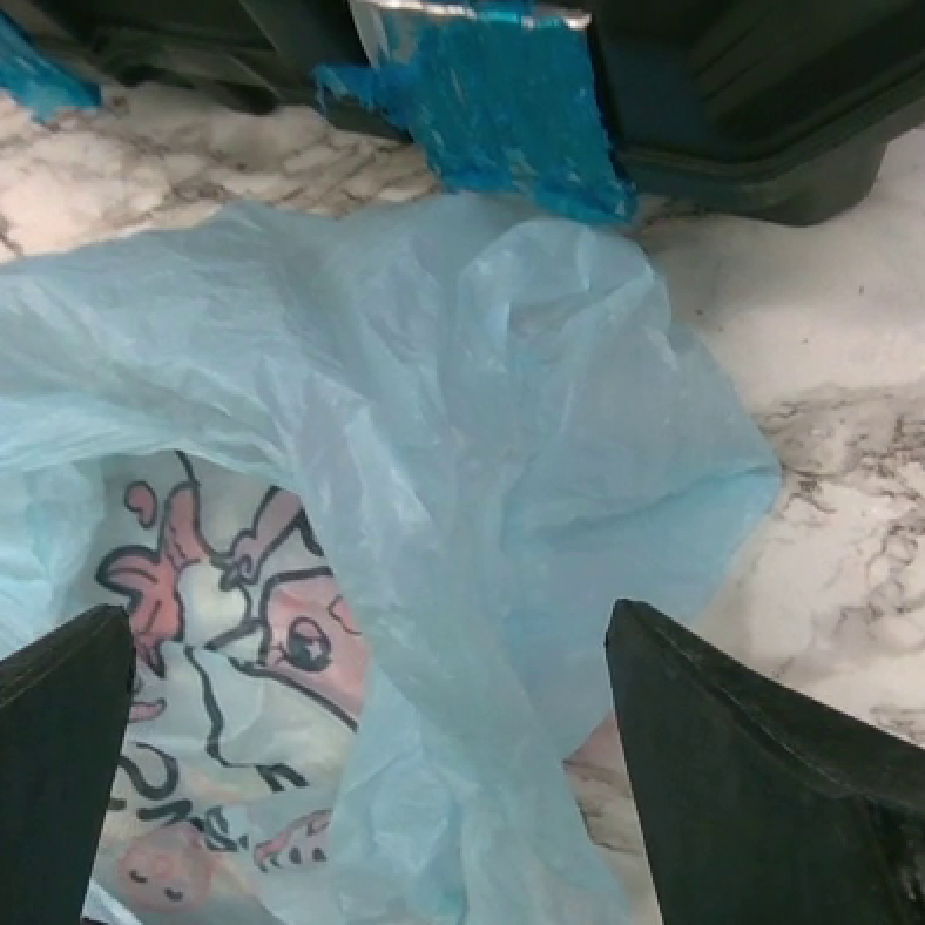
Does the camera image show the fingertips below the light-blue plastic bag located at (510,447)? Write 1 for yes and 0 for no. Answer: 1.
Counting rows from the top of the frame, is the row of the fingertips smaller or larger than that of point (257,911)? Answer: Smaller.
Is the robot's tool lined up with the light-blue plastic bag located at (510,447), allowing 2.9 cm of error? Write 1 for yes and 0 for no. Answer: 0
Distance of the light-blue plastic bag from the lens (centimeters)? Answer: 25.2 cm.
